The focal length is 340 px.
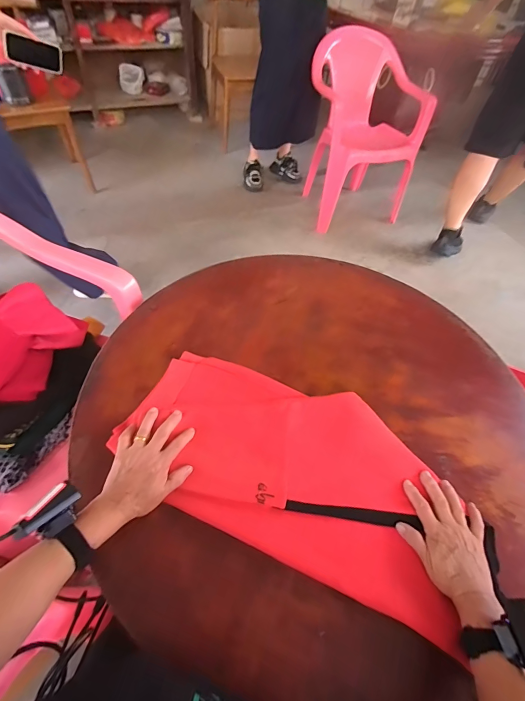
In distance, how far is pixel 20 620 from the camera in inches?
13.68

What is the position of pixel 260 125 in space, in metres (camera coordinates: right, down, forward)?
(-0.011, -1.099, 1.682)

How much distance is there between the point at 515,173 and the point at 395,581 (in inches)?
71.87

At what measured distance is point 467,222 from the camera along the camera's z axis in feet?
6.03

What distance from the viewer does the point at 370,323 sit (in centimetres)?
73.3

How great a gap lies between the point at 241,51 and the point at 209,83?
25.1 centimetres

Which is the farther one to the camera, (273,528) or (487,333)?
(487,333)

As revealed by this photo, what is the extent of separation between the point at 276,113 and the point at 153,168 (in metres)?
0.83

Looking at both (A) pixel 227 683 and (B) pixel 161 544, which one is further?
(B) pixel 161 544

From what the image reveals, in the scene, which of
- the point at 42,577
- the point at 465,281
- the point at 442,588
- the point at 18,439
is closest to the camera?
the point at 42,577

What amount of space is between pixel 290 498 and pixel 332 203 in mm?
1477

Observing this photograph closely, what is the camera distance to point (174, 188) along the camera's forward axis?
1.98m

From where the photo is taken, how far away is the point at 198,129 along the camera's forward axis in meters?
2.27

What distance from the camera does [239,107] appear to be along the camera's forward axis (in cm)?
218.3

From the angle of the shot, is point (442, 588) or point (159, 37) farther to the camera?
point (159, 37)

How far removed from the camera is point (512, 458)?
566 mm

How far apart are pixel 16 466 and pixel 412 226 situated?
1922mm

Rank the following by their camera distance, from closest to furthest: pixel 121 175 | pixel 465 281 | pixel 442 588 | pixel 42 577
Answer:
pixel 42 577, pixel 442 588, pixel 465 281, pixel 121 175

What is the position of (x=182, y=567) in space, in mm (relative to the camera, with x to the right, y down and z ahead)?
(-104, 279, 443)

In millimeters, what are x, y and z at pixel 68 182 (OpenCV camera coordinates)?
(-952, -824, 1681)

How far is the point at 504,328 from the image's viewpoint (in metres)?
1.41

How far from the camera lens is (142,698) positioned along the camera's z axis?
1.223 ft

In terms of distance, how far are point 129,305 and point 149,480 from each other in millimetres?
394
